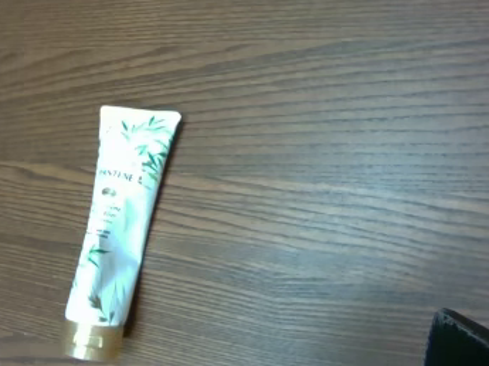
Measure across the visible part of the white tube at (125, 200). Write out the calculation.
Physical size ≈ 20.8 cm
Endpoints: (97, 359), (141, 110)
Apparent size = √((141 - 97)² + (359 - 110)²) = 253 px
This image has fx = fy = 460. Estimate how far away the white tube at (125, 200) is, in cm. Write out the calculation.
Depth = focal length · physical size / apparent size = 460 · 20.8 / 253 = 37.8 cm
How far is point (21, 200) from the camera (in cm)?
46.0
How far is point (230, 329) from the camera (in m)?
0.369
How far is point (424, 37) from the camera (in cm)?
36.0
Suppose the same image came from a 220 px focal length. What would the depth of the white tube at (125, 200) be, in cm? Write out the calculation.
Depth = focal length · physical size / apparent size = 220 · 20.8 / 253 = 18.1 cm
